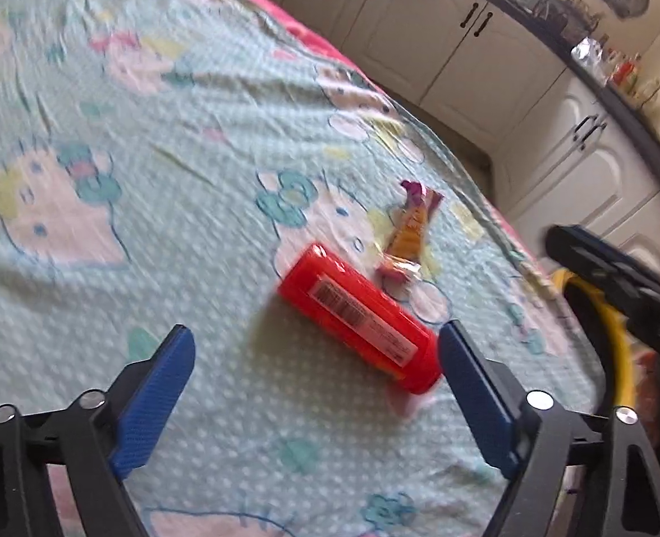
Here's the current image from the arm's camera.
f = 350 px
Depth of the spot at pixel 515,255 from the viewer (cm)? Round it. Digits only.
28

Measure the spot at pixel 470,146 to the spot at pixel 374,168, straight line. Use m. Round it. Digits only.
1.42

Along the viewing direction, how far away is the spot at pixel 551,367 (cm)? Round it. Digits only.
24

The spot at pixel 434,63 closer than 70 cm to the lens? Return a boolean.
false

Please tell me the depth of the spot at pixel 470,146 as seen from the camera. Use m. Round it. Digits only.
1.43

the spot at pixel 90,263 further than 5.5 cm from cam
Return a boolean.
true

